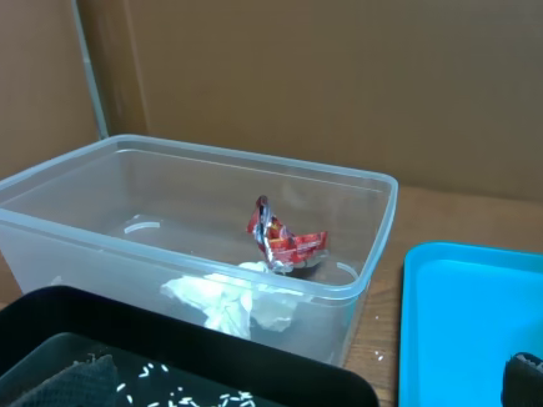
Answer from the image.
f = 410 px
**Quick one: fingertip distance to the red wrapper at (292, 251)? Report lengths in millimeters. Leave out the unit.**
251

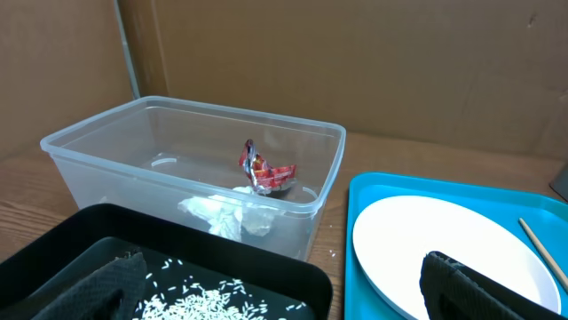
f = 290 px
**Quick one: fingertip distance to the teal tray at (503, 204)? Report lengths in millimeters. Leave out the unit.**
443

